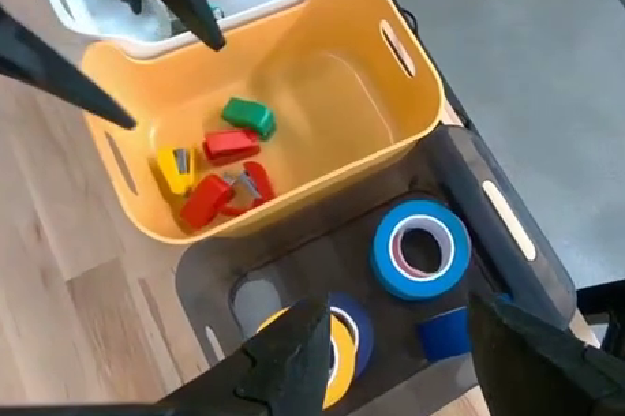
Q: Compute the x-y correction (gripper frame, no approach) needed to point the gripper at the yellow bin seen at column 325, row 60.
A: The alignment correction needed for the yellow bin seen at column 325, row 60 in gripper coordinates is 4.2 centimeters to the left and 5.8 centimeters up.
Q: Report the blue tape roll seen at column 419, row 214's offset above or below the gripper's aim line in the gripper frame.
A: In the gripper's own frame, the vertical correction needed to align with the blue tape roll seen at column 419, row 214 is 3.5 centimeters down.
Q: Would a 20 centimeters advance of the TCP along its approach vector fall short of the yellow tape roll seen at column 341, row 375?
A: nope
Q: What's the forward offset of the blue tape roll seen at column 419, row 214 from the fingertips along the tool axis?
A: 17.3 centimeters from the fingertips.
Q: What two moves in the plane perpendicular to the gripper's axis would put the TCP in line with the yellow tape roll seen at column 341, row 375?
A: Move the gripper 2.3 centimeters to the left and 11.1 centimeters down.
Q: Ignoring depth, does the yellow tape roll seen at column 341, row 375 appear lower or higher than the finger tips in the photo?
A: In the photo, the yellow tape roll seen at column 341, row 375 appears lower than the finger tips.
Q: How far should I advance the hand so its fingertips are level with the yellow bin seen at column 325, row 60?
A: Around 29.0 centimeters forward.
